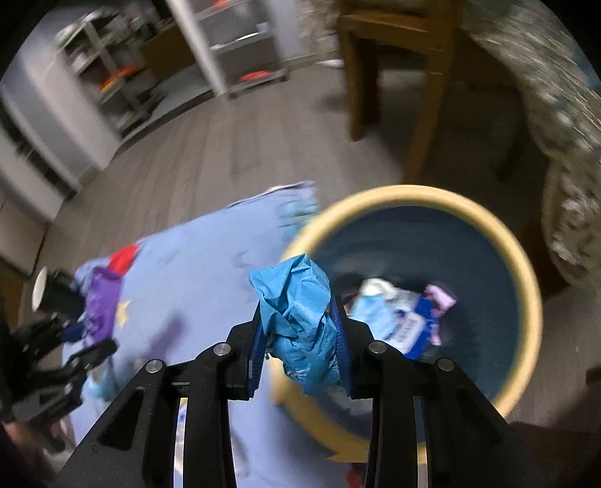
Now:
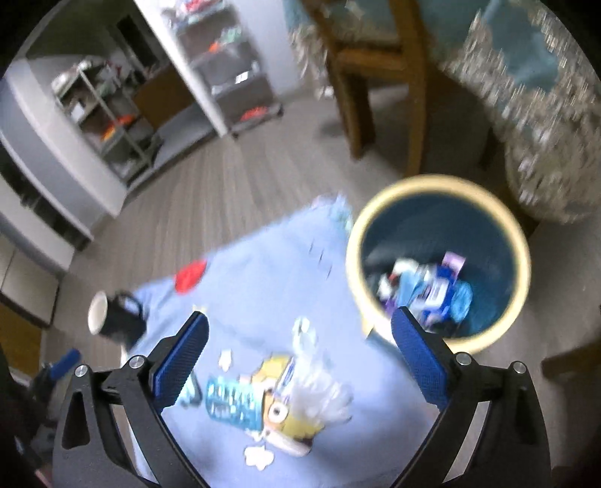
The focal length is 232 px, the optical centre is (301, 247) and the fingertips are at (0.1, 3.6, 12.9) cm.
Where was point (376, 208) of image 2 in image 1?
[344, 213]
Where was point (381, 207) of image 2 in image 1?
[352, 212]
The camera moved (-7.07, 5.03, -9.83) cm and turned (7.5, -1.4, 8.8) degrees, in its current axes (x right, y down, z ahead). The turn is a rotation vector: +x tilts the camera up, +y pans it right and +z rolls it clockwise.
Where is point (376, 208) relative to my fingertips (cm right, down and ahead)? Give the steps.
Match in image 1: (344, 213)
Lens distortion: too large to triangulate
Depth ~ 32.4 cm
Right of the camera ~ 11.1 cm
Down from the camera ~ -5.7 cm
From the fingertips = (right, down, depth) - fingertips = (11.1, -5.7, 32.4) - (0.1, 3.6, 12.9) = (11.0, -9.3, 19.5) cm
Is that point where the fingertips would close? no
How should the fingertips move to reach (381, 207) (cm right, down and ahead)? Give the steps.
Match in image 1: (352, 212)
Lens distortion: too large to triangulate
Depth ~ 32.6 cm
Right of the camera ~ 12.0 cm
Down from the camera ~ -6.1 cm
From the fingertips = (right, down, depth) - fingertips = (12.0, -6.1, 32.6) - (0.1, 3.6, 12.9) = (11.9, -9.7, 19.7) cm
Is that point where the fingertips would close? no
